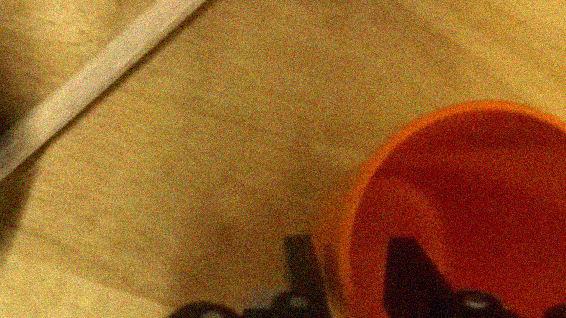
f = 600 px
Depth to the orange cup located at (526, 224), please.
The camera is 19.2 cm from the orange cup located at (526, 224).

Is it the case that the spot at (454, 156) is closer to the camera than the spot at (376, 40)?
Yes.

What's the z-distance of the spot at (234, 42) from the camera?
I'd say 23.7 cm.

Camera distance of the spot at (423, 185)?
About 22.6 cm.

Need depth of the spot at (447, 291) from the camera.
13.3 cm from the camera.

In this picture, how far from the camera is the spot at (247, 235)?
I'd estimate 22.7 cm.

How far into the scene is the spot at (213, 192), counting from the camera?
22.8 cm or so.

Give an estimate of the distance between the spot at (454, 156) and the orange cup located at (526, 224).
I'd say 3.1 cm.

